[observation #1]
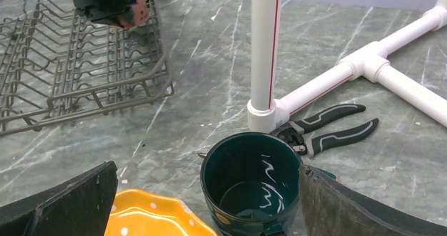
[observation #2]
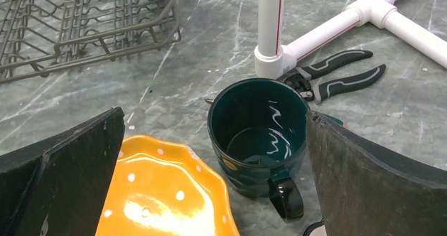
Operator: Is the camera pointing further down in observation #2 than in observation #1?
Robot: yes
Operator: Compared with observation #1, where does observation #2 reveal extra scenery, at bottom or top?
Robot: bottom
